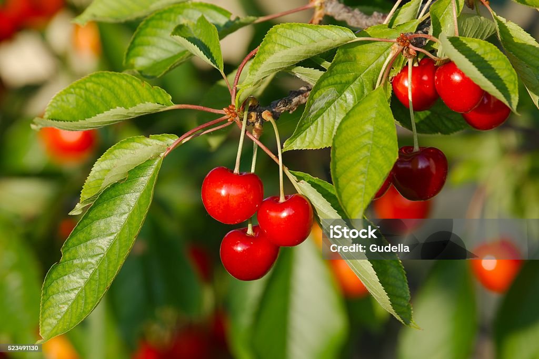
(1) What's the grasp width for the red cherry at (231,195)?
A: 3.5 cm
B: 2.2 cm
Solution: B
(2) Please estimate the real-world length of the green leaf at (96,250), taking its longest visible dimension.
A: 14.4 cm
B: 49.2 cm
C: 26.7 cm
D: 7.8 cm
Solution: D
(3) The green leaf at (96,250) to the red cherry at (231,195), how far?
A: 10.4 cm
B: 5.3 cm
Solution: B
